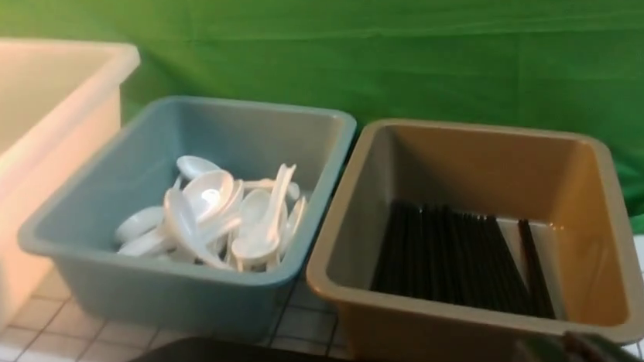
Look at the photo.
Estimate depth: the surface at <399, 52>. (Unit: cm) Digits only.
70.1
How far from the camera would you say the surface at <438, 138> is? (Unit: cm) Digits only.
71.4
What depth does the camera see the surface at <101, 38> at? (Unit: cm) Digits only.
76.7
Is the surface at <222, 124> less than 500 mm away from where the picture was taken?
no
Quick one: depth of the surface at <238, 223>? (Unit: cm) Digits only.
63.0
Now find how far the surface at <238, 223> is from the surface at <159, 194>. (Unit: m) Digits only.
0.141
